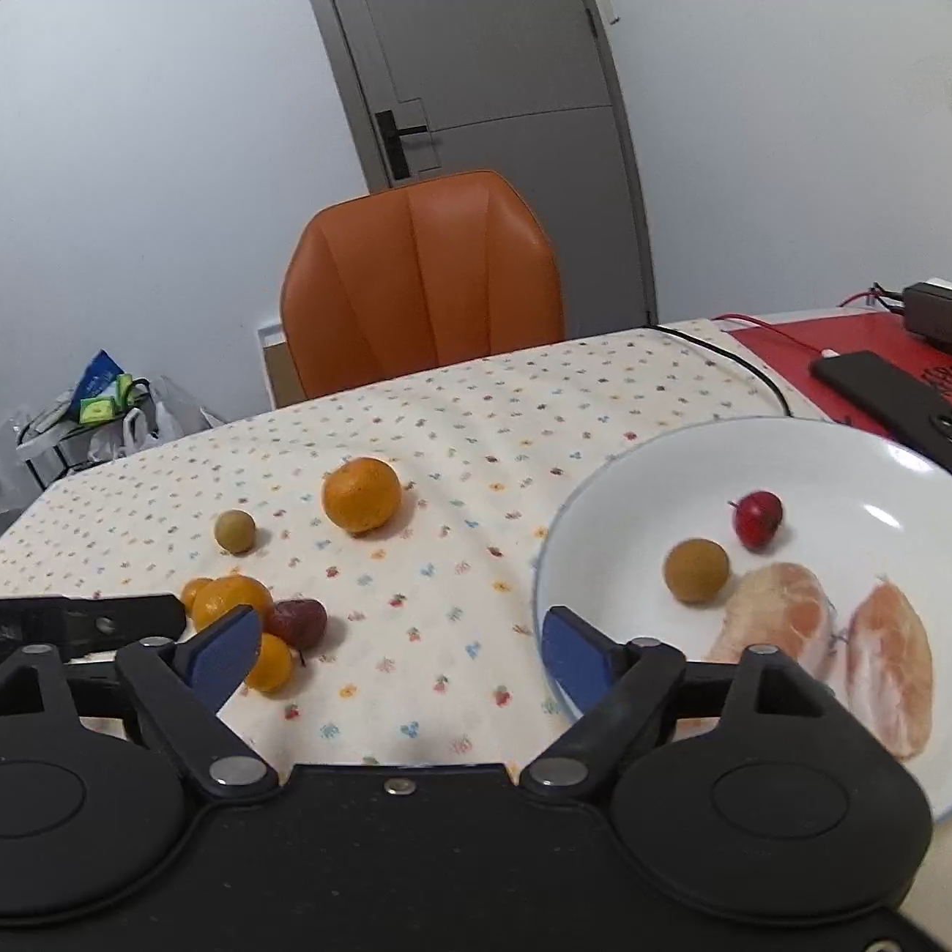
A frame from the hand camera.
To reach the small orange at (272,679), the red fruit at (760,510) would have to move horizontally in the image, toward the left.
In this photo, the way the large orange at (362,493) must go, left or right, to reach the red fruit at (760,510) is right.
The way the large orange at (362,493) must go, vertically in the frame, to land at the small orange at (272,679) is down.
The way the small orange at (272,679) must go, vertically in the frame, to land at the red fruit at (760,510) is up.
